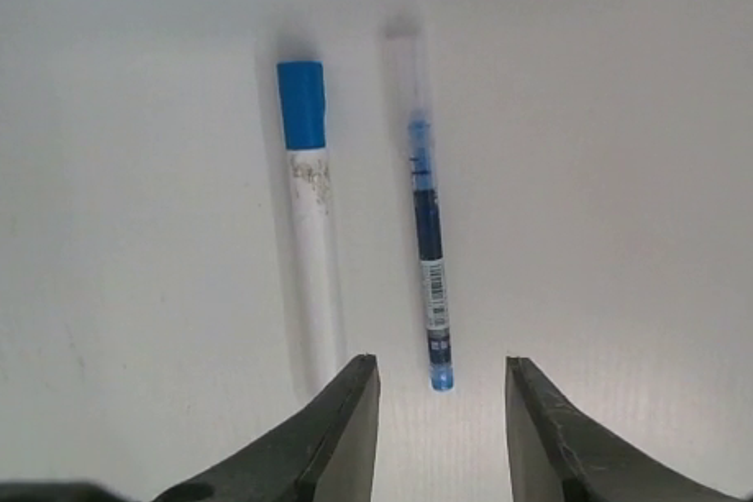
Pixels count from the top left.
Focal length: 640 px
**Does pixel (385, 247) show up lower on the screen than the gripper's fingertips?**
No.

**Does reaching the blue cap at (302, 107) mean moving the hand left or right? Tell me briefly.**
Confirmed: left.

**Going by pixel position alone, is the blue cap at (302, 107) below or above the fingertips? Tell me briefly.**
The blue cap at (302, 107) appears above the fingertips in the photo.

